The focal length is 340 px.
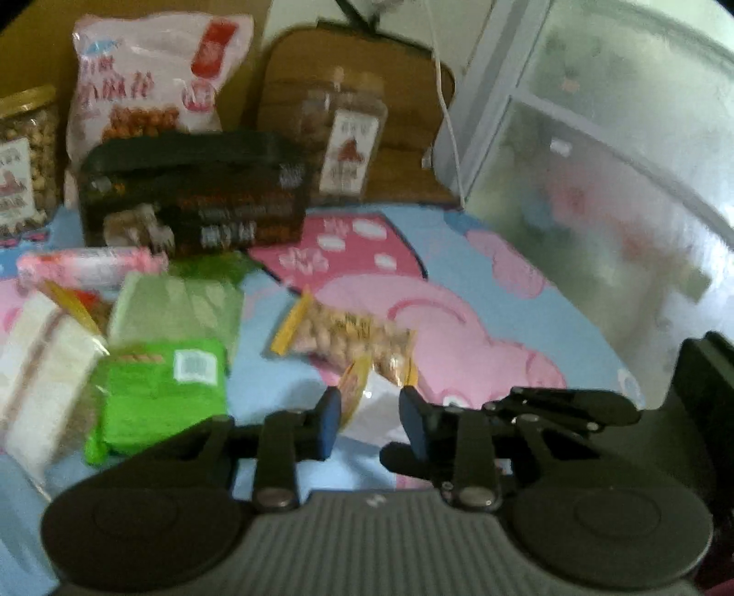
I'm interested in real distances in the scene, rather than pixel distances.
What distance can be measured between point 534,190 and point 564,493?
60.0 cm

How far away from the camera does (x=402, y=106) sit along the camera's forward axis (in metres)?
0.52

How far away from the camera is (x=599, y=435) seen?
0.14 m

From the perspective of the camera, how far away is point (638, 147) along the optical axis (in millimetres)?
360

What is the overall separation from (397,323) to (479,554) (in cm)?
22.7

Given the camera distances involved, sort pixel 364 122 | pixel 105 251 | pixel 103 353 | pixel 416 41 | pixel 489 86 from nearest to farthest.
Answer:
1. pixel 103 353
2. pixel 105 251
3. pixel 364 122
4. pixel 416 41
5. pixel 489 86

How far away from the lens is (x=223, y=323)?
0.19 metres

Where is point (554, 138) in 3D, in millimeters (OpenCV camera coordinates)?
(305, -302, 468)

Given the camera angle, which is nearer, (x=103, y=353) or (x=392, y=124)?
(x=103, y=353)

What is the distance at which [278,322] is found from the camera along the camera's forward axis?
0.754 ft

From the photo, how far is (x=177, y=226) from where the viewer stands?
0.747 feet

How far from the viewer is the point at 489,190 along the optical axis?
1.998 feet

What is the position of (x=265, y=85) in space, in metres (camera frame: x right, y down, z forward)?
(-0.153, -0.318, 0.376)

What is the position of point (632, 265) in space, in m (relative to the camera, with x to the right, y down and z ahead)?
(0.402, -0.078, 0.421)

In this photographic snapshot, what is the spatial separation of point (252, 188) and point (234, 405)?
17.1 cm

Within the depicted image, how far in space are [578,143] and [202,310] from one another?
57.7 centimetres

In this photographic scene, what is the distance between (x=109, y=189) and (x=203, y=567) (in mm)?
247

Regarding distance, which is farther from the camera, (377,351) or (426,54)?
(426,54)

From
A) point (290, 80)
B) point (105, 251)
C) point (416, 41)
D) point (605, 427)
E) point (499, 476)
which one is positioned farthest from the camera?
point (416, 41)

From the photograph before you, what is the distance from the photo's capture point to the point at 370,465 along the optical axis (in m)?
0.17

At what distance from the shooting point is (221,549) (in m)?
0.04

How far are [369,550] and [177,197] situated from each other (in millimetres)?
256

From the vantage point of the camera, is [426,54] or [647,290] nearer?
[647,290]
